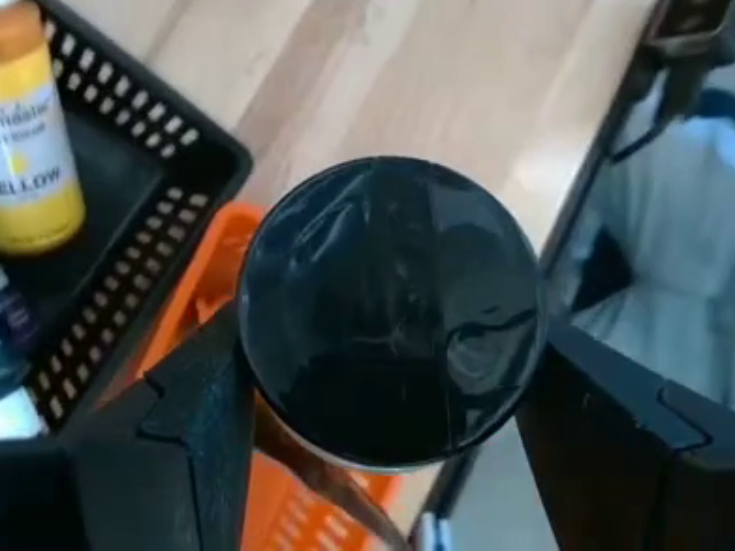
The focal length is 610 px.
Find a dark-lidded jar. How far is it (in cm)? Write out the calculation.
Position in the image: (390, 311)
Edges: (349, 160), (436, 462)
Apparent span = sqrt((436 - 349)^2 + (462 - 160)^2) = 314 px
True span: about 3.9 cm
Distance from the camera = focal length * true span / apparent span = 610 * 3.9 / 314 = 7.6 cm
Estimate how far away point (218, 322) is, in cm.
9.2
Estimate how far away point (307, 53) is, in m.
0.27
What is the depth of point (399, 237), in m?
0.08
